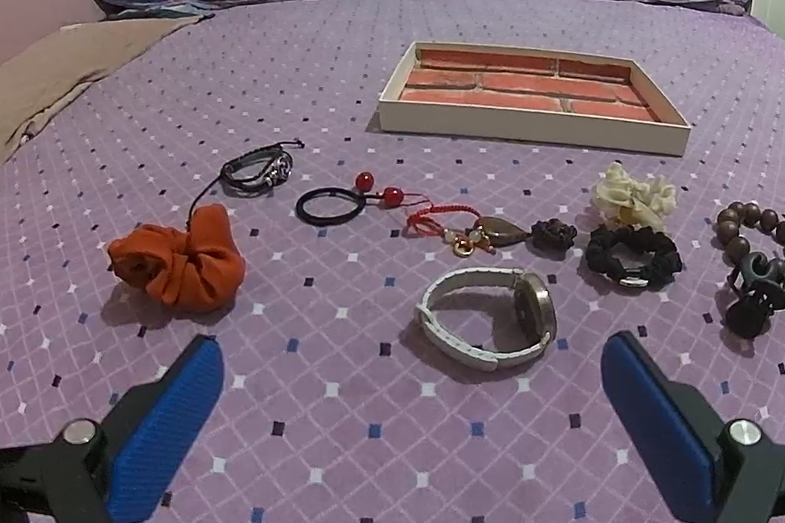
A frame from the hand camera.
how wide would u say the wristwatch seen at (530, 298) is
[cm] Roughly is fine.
7 cm
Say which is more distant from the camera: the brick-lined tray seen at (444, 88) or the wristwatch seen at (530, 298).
The brick-lined tray
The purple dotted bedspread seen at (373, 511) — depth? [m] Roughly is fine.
0.18 m
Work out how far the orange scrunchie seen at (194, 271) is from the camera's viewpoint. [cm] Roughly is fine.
26 cm
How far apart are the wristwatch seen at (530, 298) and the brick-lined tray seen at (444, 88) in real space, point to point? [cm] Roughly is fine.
38 cm
